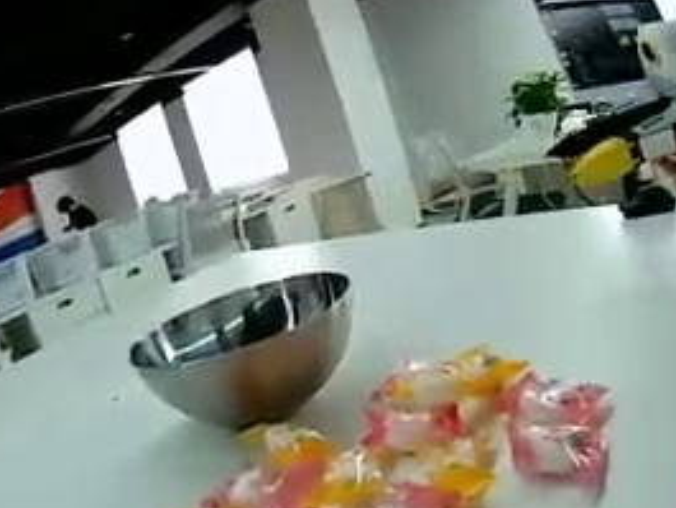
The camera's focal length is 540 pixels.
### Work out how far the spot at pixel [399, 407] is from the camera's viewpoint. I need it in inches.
13.5 inches.

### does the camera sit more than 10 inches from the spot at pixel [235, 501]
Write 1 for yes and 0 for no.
1

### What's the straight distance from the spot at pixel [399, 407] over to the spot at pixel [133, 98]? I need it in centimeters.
588.1 centimeters.

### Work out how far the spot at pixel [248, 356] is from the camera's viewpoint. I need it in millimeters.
358 millimeters.

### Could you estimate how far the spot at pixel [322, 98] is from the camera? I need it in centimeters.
442.4 centimeters.

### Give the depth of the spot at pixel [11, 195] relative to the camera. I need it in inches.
225.1 inches.

